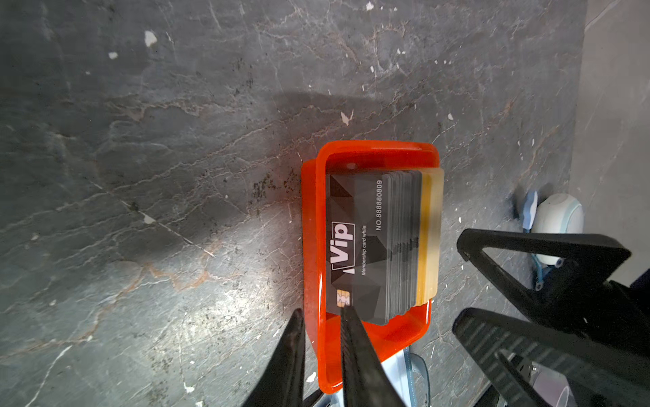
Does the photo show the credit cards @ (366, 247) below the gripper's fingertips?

No.

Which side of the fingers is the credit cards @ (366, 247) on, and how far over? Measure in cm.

2.6cm right, more or less.

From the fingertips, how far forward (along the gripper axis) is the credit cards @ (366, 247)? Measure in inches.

Something like 1.8in.

